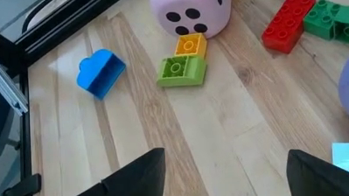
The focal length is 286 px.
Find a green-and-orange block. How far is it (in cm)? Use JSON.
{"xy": [182, 63], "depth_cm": 35.0}
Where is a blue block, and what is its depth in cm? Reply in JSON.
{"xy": [99, 71], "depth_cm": 38.9}
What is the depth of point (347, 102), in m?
0.231
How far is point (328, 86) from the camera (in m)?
0.282
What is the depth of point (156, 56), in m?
0.401
